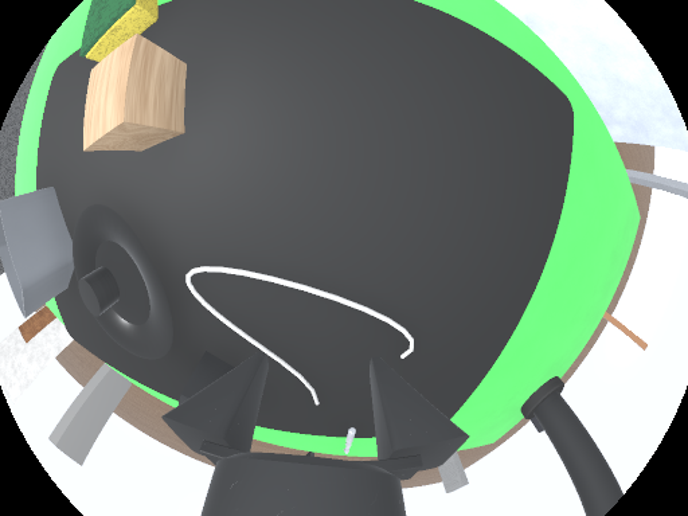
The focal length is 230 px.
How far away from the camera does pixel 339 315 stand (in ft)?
0.478

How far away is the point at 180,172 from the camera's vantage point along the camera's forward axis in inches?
4.26

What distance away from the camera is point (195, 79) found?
88mm

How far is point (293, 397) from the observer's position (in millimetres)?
175

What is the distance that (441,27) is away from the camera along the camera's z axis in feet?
0.270

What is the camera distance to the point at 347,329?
0.150 metres

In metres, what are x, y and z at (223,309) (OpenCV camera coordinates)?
(-0.084, 0.036, 0.141)

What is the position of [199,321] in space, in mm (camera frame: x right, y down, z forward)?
(-109, 48, 144)

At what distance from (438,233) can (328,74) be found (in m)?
0.113

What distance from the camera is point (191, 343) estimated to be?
0.151 m

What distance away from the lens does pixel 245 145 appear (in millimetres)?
107

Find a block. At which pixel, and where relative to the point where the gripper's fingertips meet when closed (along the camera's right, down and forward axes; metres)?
[149,110], offset (-0.080, -0.134, -0.057)

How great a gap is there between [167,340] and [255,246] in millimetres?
113

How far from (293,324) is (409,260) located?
0.086 meters

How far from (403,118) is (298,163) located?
0.063 metres

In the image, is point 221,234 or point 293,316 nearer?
point 221,234

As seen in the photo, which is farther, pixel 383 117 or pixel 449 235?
pixel 449 235
